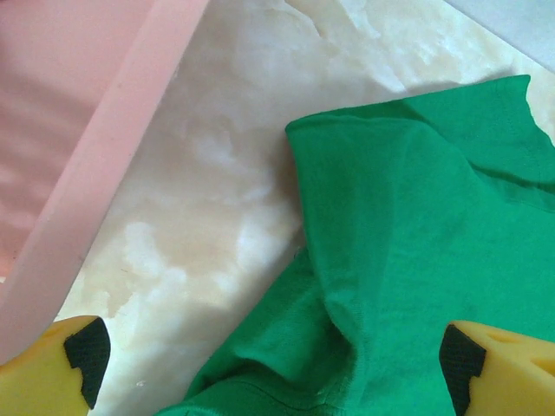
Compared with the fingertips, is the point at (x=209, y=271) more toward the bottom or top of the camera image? top
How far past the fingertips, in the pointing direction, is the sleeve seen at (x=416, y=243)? about 0.088 metres
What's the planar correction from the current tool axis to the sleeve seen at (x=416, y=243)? 0.076 metres to the right and 0.024 metres down
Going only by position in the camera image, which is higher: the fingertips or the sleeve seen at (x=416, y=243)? the sleeve seen at (x=416, y=243)
